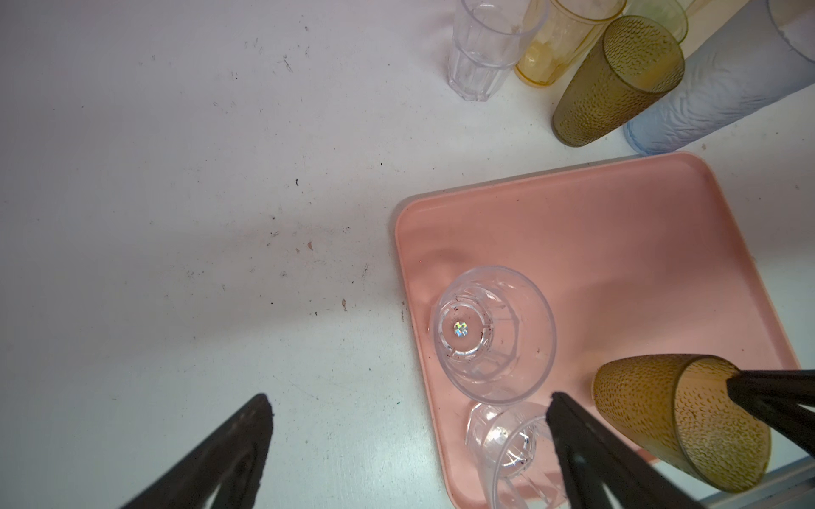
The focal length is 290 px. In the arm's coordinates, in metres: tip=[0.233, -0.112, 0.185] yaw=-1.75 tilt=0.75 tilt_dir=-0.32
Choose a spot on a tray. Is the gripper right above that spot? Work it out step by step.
Tray: pixel (617, 247)
Spot straight below the gripper: (385, 363)
Offset right in the picture: about 0.247 m
Offset up in the picture: about 0.108 m
Picture right, in the arm's axes = (cos(yaw), sin(yaw)) = (cos(-1.75), sin(-1.75)) = (-0.178, -0.984)
Picture up, in the arm's axes = (-sin(yaw), cos(yaw)) = (0.984, -0.178)
Move = offset right * picture right + offset up * picture up = 0.247 * (-0.178, -0.984) + 0.108 * (0.984, -0.178) = (0.062, -0.262) m
Target = tip + move = (0.233, -0.112) + (0.062, -0.262) = (0.295, -0.374) m
Length of the move = sqrt(0.062^2 + (-0.262)^2) = 0.269 m
Lined up (within 0.02 m)? 0.269 >= 0.02, so no
